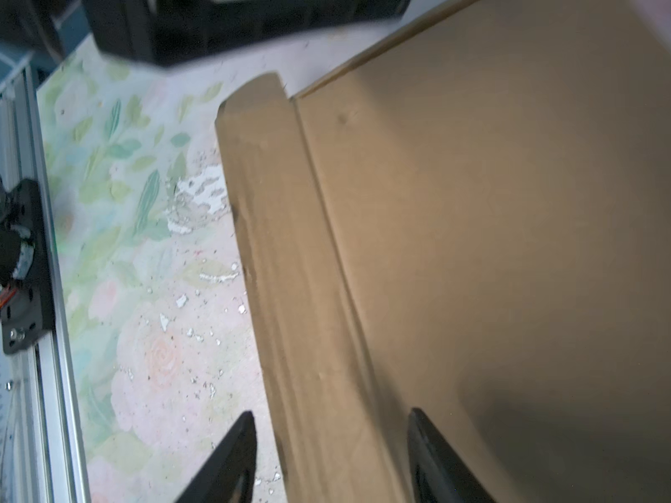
Question: Estimate how far from the lens the spot at (145,165) is. Give it in centimeters. Answer in a sentence.
Answer: The camera sees the spot at (145,165) at a depth of 29.7 centimetres.

Question: camera to the spot at (647,94) distance pls
Give it in centimeters. Answer in a sentence.
Answer: In camera coordinates, the spot at (647,94) has a depth of 12.4 centimetres.

Question: depth of the spot at (310,328)
Give it in centimeters. Answer in a sentence.
Answer: Along the camera's viewing axis, the spot at (310,328) is 14.1 centimetres out.

Question: Give me the range from the camera to the spot at (540,67). Give it in centimeters. Answer in a sentence.
Answer: Measured from the camera, the spot at (540,67) is 13.9 centimetres away.

Question: Estimate how far the spot at (540,67) lies from the spot at (105,169) in the physical scene. Give it in centimeters. Answer in a sentence.
Answer: The segment joining the spot at (105,169) and the spot at (540,67) has a length of 39.9 centimetres.

